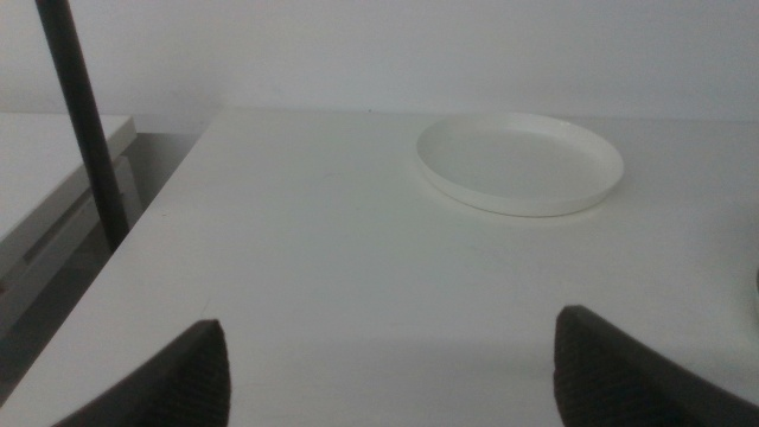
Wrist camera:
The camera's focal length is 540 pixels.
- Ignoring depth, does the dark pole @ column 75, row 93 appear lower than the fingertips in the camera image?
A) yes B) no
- B
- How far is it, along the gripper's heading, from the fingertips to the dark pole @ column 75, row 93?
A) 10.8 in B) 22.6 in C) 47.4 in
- A
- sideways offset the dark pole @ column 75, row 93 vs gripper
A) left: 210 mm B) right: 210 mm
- A
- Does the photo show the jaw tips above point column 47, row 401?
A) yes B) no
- A
